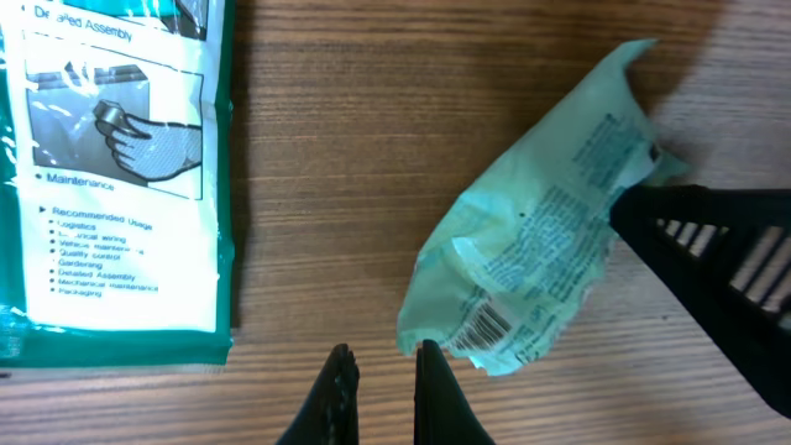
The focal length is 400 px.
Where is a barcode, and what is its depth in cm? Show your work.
Position in the image: (487, 329)
Edges: (465, 349), (498, 316)
Apparent span = √((498 - 465)² + (349 - 316)²) = 47 px
Real span ≈ 1.8 cm
Distance from the camera = focal length · real span / apparent span = 400 · 1.8 / 47 = 15.3 cm
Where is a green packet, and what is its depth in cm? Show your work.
Position in the image: (512, 255)
Edges: (489, 168), (606, 255)
Apparent span = √((606 - 489)² + (255 - 168)²) = 146 px
Real span ≈ 5.5 cm
Distance from the camera = focal length · real span / apparent span = 400 · 5.5 / 146 = 15.1 cm
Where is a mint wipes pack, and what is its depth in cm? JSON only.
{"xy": [116, 247], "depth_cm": 13.7}
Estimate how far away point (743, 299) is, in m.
0.132
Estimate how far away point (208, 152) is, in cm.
12.7
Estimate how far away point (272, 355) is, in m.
0.181
